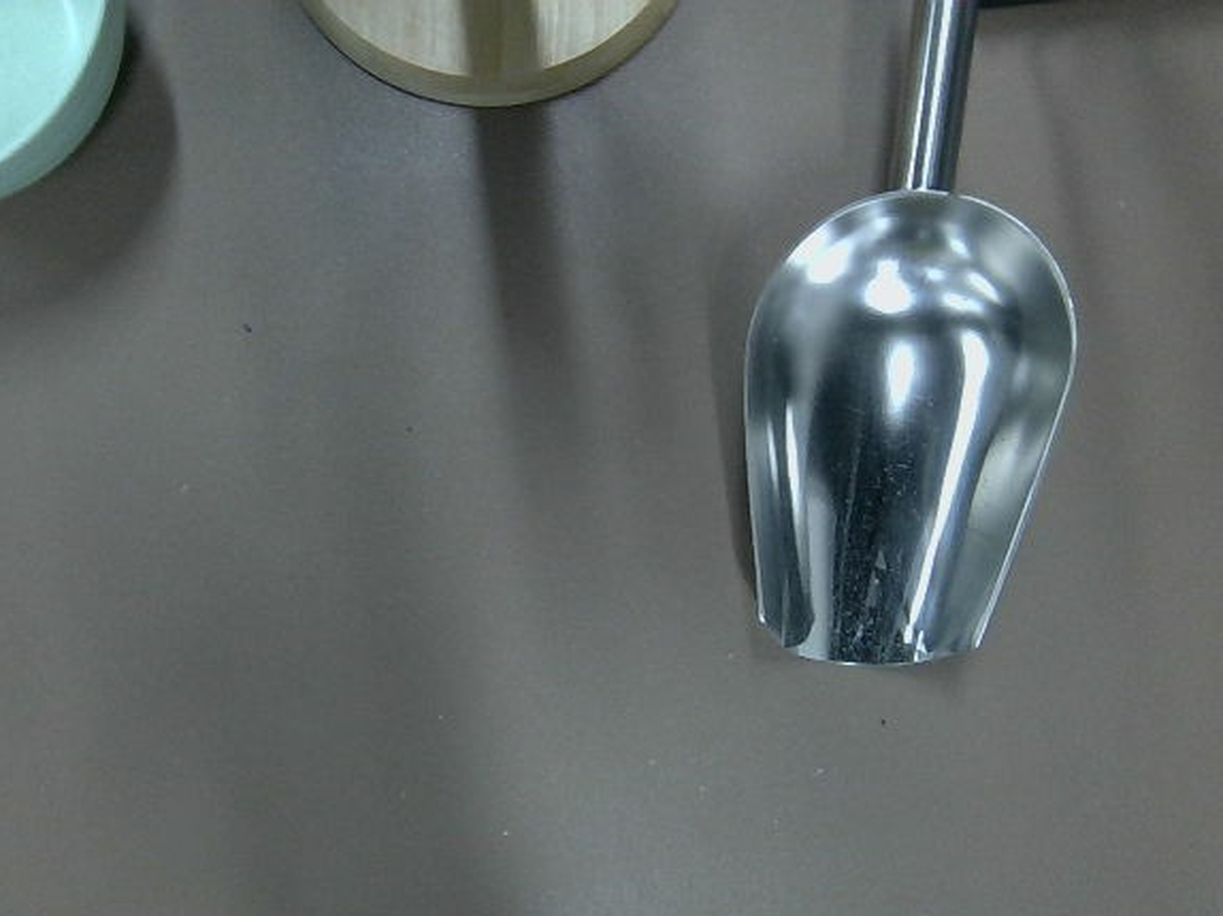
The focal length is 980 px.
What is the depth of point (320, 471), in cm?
33.4
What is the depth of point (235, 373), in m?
0.336
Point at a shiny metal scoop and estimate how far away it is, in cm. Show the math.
Pixel: (912, 350)
Endpoints: (765, 287), (1069, 386)
Size in the image = √((1069 − 765)² + (386 − 287)²) = 320 px
Physical size ≈ 9.7 cm
Distance from the camera = focal length × physical size / size in the image = 980 × 9.7 / 320 = 29.7 cm
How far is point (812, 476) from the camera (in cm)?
30.6
